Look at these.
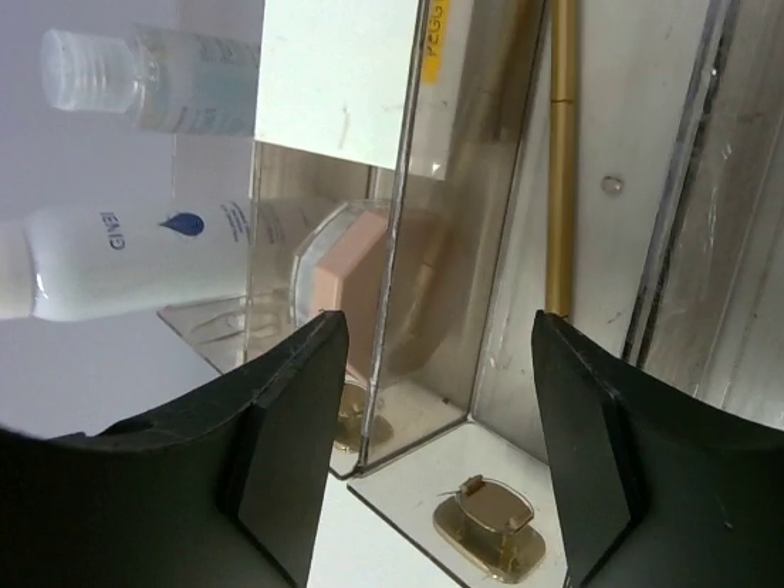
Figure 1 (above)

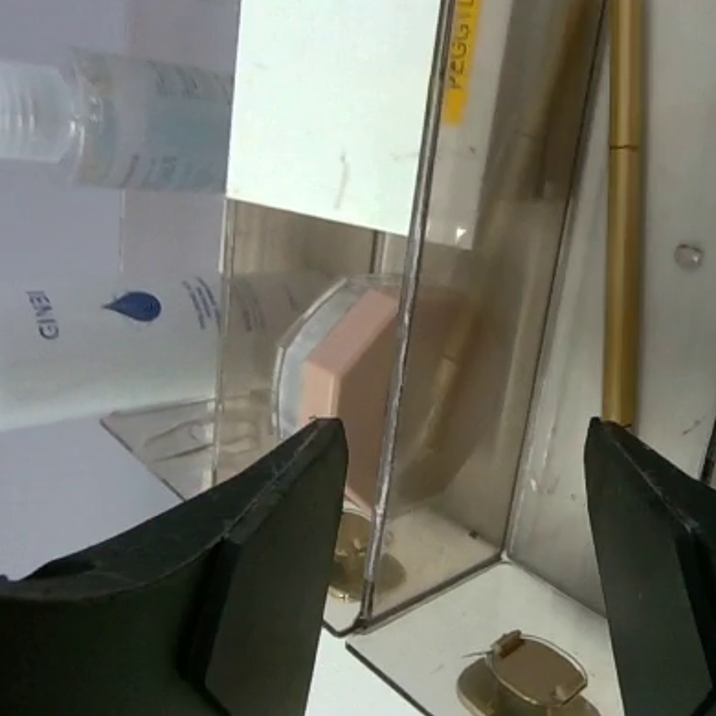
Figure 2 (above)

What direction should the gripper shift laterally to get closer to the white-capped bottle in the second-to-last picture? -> Left.
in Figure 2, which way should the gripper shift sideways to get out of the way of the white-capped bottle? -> Right.
